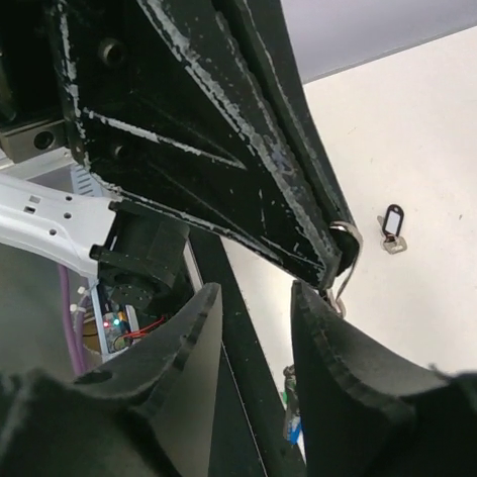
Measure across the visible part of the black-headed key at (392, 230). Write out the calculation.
Real span: about 5.8 cm
Endpoints: (390, 205), (394, 253)
Apparent span = sqrt((394 - 390)^2 + (253 - 205)^2) = 48 px
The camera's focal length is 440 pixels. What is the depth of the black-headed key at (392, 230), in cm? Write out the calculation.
Distance = focal length * real span / apparent span = 440 * 5.8 / 48 = 53.2 cm
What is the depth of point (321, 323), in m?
0.10
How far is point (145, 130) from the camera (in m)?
0.12
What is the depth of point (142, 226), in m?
0.39
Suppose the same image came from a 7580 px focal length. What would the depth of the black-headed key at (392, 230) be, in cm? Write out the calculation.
Distance = focal length * real span / apparent span = 7580 * 5.8 / 48 = 915.9 cm
